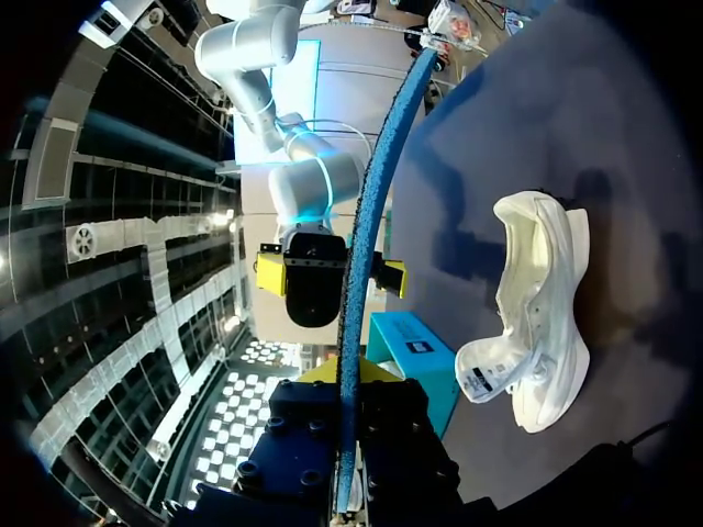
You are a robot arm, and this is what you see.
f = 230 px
1. Can you tell how far point (183, 174) is from the camera? Report lengths in m. Answer in a sentence.
The estimated depth of point (183, 174) from the camera is 4.10 m.
2. In terms of distance from the camera, does point (269, 328) exceed point (248, 401)?
No
3. Is point (193, 206) more remote from the camera than point (211, 232)?
No
4. Quick one: depth of point (332, 169)? Report lengths in m. Answer in a sentence.
Point (332, 169) is at a depth of 0.39 m.
